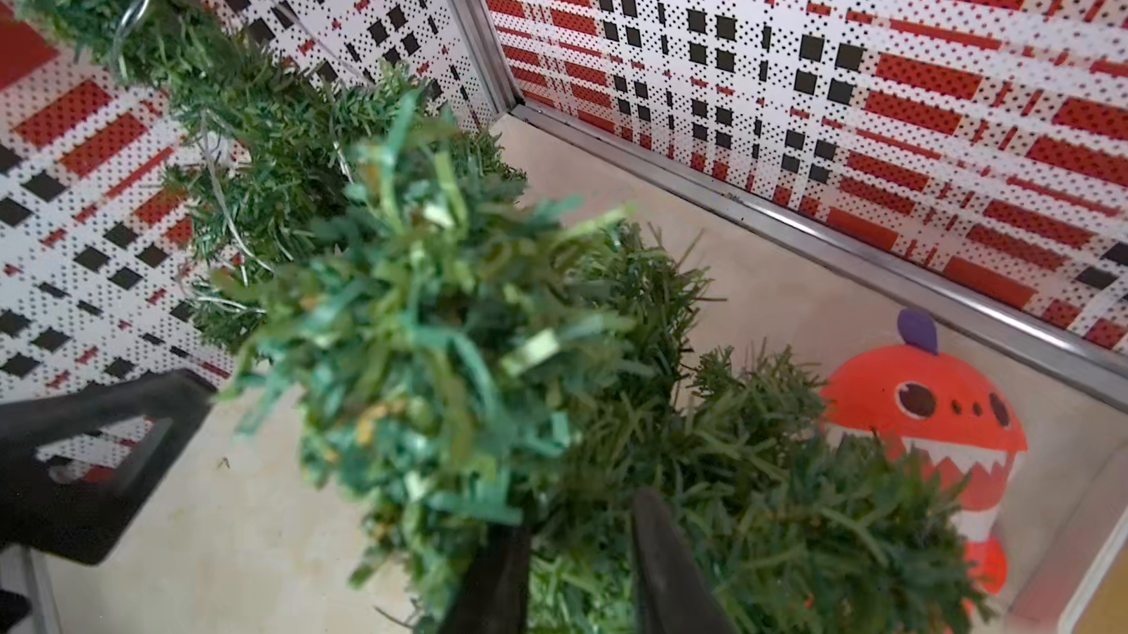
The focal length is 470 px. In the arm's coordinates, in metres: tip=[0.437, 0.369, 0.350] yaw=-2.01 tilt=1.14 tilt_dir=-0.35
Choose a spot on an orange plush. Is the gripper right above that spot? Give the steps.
Orange plush: at (908, 394)
Where the gripper would land: (663, 632)
Offset right in the picture ≈ 0.178 m
Offset up in the picture ≈ 0.115 m
Picture right, in the arm's axes = (cos(yaw), sin(yaw)) = (cos(-2.01), sin(-2.01)) = (-0.425, -0.905)
Picture up, in the arm's axes = (-sin(yaw), cos(yaw)) = (0.905, -0.425)
Move = offset right × picture right + offset up × picture up = 0.178 × (-0.425, -0.905) + 0.115 × (0.905, -0.425) = (0.028, -0.210) m
Target = tip + move = (0.437, 0.369) + (0.028, -0.210) = (0.465, 0.159) m
Distance to move = √(0.028² + (-0.210)²) = 0.212 m
Lined up (within 0.02 m)? 0.212 ≥ 0.02, so no
